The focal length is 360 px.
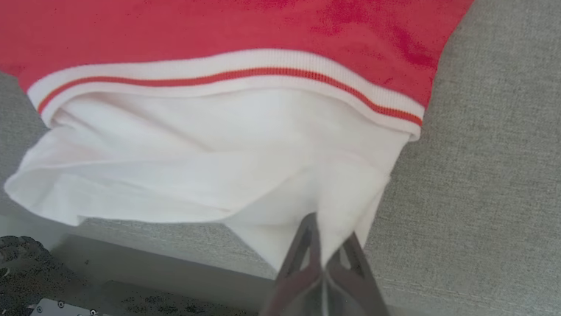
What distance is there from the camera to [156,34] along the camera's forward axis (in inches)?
7.00

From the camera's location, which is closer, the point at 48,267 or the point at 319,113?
the point at 319,113

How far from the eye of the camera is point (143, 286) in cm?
21.0

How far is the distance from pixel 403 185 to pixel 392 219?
0.66 inches

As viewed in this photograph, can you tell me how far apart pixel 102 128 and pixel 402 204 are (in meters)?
0.135

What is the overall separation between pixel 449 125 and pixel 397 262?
0.069m

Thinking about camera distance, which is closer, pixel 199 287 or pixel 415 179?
pixel 415 179

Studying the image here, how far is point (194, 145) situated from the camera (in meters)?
0.157

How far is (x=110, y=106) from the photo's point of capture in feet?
0.550

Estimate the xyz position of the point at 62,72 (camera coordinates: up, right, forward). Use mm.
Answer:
(35, -92, 175)

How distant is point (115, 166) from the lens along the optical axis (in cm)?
15.6

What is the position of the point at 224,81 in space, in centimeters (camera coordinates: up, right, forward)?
(3.1, -2.2, 16.1)

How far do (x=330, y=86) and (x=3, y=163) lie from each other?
0.622 feet

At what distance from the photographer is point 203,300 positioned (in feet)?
0.657

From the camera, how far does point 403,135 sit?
0.499 ft

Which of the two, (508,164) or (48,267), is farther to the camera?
(48,267)

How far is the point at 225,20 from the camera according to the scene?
170mm

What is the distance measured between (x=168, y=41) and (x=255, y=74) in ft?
0.148

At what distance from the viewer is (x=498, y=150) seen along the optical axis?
15.3cm

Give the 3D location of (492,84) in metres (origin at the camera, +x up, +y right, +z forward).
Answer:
(0.033, 0.093, 0.153)

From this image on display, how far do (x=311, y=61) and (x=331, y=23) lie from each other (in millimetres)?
20
